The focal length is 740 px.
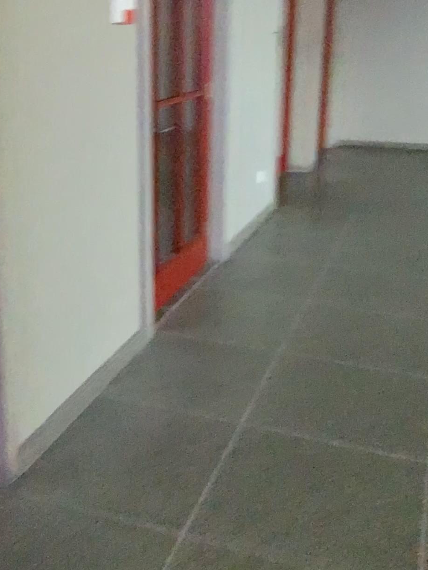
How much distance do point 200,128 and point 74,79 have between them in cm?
175

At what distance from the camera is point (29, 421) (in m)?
2.74

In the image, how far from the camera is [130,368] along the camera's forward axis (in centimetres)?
338

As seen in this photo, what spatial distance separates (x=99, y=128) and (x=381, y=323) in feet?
5.96

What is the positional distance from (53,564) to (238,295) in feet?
7.50

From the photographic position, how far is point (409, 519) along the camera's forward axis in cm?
245

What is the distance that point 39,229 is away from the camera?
8.65 feet

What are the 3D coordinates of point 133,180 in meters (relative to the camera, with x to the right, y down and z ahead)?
(-0.37, -0.49, 3.41)

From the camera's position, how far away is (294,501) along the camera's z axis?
2.51 meters

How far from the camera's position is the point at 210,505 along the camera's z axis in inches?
97.6

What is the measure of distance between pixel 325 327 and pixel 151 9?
71.1 inches

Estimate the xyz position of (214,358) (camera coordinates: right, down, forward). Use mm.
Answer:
(0, 340, 3511)

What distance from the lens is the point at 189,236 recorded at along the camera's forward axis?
4.49m

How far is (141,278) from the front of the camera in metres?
3.64

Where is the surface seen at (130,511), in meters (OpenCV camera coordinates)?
(-0.27, 0.72, 2.43)

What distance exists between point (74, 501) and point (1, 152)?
1.15 metres

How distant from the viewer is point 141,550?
7.44 ft
